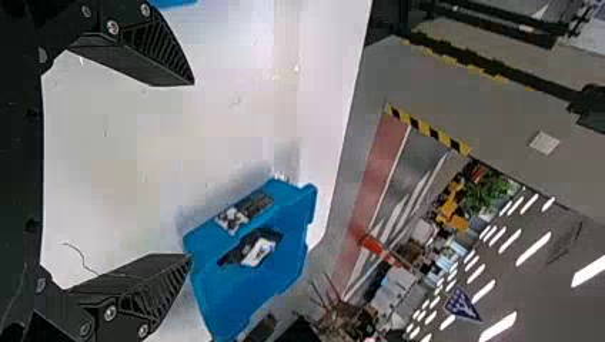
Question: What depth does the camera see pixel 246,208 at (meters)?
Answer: Maybe 0.475 m.

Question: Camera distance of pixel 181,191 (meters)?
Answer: Somewhere near 0.395 m.

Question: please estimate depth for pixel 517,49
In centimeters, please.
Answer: About 212.6 cm from the camera.

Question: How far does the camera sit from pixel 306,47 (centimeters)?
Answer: Roughly 42.0 cm from the viewpoint.

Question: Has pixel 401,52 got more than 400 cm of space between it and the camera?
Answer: No

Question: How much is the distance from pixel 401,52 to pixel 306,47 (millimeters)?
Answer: roughly 2255 mm

